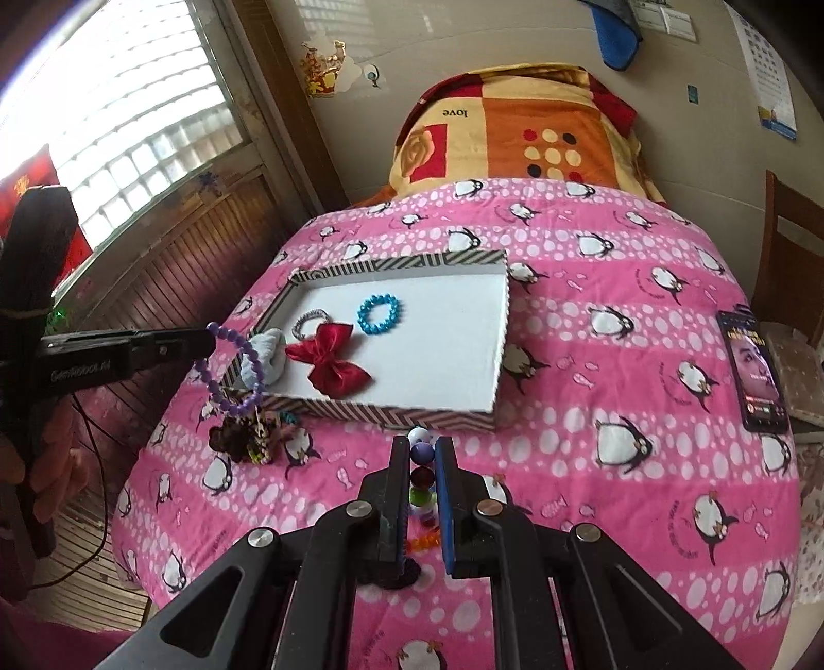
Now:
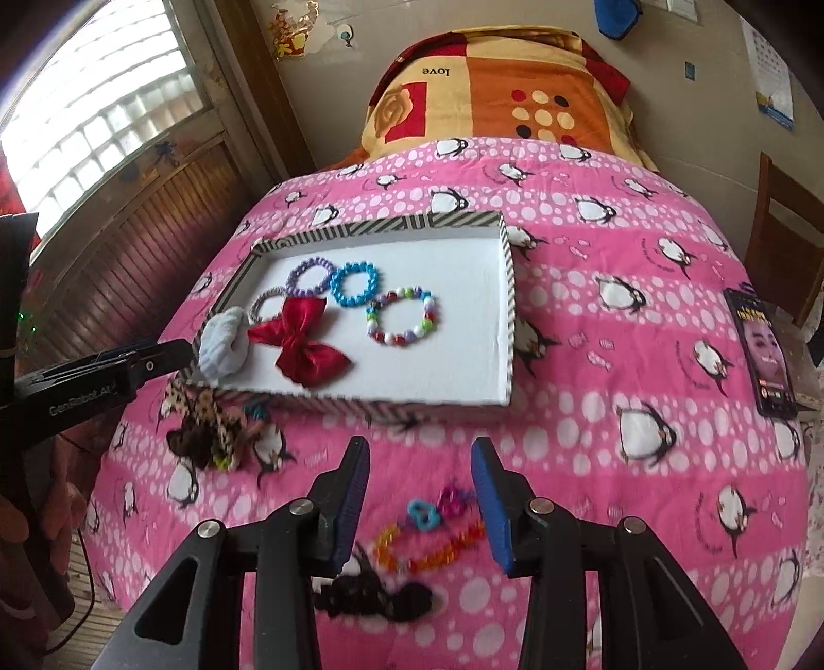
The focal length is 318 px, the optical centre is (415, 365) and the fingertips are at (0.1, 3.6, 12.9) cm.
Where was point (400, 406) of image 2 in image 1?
[406, 413]
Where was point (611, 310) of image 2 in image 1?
[599, 336]
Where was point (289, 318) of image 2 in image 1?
[321, 340]
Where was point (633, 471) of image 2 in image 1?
[607, 476]
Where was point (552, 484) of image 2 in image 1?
[531, 483]
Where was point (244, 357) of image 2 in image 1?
[281, 371]
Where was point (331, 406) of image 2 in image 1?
[352, 412]
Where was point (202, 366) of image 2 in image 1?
[243, 377]
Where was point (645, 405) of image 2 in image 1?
[623, 419]
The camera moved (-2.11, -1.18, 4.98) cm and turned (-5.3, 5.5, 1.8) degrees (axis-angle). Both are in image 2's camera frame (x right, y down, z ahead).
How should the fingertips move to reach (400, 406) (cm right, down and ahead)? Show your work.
Same point in image 1: (406, 413)
Lens distortion: small
With the camera's turn undone = (406, 413) rotated by (5.3, -5.5, -1.8) degrees = (377, 384)
Parallax in x = 377 − 400 = -23 px
Pixels from centre = 377 − 415 = -38 px
Depth = (focal length × move right − pixels from centre × move ahead) / parallax = (318 × (-2.11) − (-38) × 4.98) / (-23) = (-670.98 − (-189.24)) / (-23) = -481.74 / (-23) = 20.9 cm
Right of the camera = (x − centre x) × depth / focal length = (400 − 415) × 20.9 / 318 = -1.0 cm
Down from the camera = (y − centre y) × depth / focal length = (406 − 365) × 20.9 / 318 = 2.7 cm
Offset = (right, down, depth) − fingertips = (-1.0, 2.7, 20.9) − (0.1, 3.6, 12.9) = (-1.1, -0.9, 8.0) cm
Between the fingers? no
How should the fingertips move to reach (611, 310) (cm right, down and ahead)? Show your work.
Same point in image 1: (599, 336)
Lens distortion: too large to triangulate
Depth by eye ≈ 25.0 cm
Right of the camera ≈ 18.1 cm
Down from the camera ≈ -5.1 cm
Offset = (right, down, depth) − fingertips = (18.1, -5.1, 25.0) − (0.1, 3.6, 12.9) = (18.0, -8.7, 12.1) cm
Between the fingers? no
